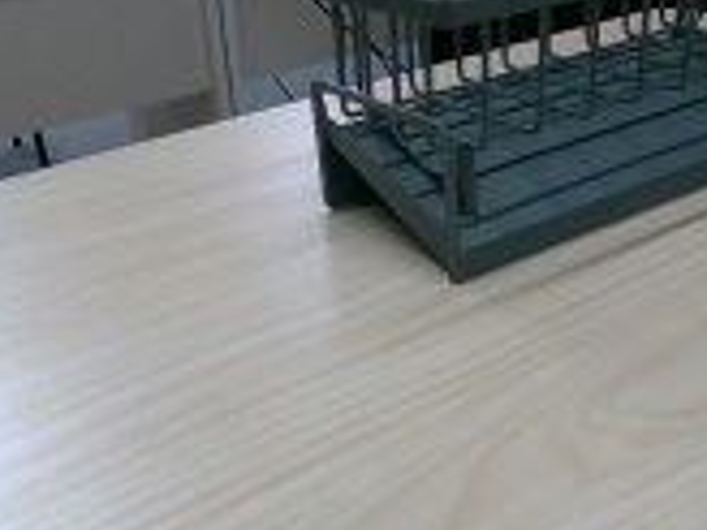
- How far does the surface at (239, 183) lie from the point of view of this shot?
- 46.9 centimetres
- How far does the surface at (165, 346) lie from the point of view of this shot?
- 32.6 centimetres
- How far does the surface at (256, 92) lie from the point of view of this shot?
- 188.4 centimetres
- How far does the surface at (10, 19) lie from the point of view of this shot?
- 151.8 centimetres
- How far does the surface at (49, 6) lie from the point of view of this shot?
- 154.6 centimetres
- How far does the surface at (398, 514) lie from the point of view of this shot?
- 24.1 centimetres
